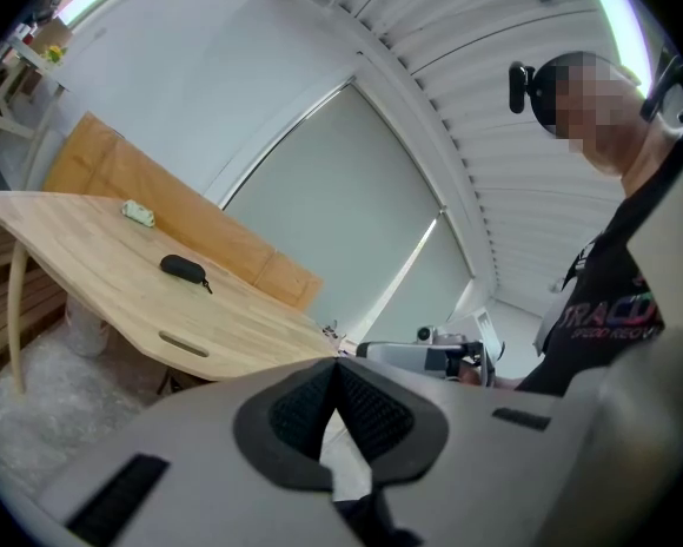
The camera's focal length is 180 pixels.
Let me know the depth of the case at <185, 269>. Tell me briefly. It's 0.5 m away.
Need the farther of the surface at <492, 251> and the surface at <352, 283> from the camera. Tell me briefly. That's the surface at <492, 251>.
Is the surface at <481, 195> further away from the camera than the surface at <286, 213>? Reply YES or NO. YES
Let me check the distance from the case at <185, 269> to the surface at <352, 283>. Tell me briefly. About 1.3 m, straight-line.
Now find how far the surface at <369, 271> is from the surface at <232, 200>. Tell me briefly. Somewhere around 1.3 m.
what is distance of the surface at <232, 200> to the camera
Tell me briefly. Maybe 1.0 m.
